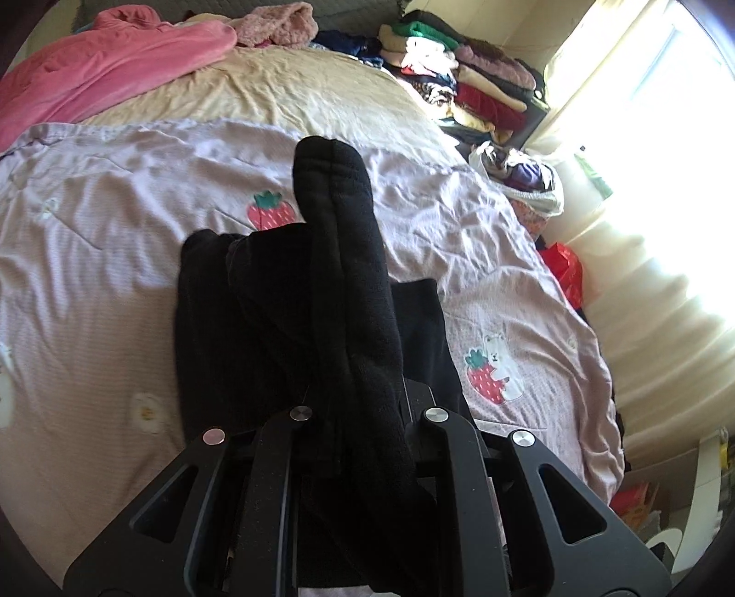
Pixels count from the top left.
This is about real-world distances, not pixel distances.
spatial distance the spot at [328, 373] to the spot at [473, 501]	6 centimetres
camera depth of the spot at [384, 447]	7 centimetres
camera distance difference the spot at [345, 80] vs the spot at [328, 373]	68 centimetres
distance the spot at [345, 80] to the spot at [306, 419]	104 centimetres
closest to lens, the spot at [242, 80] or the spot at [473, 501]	the spot at [473, 501]
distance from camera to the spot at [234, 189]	29 centimetres
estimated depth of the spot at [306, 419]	8 centimetres
